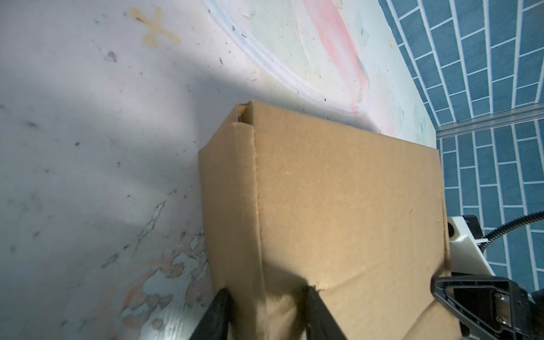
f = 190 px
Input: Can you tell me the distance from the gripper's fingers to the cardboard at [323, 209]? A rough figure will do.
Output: about 5 cm
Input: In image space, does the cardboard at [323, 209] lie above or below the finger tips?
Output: above
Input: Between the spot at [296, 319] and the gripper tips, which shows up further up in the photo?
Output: the gripper tips
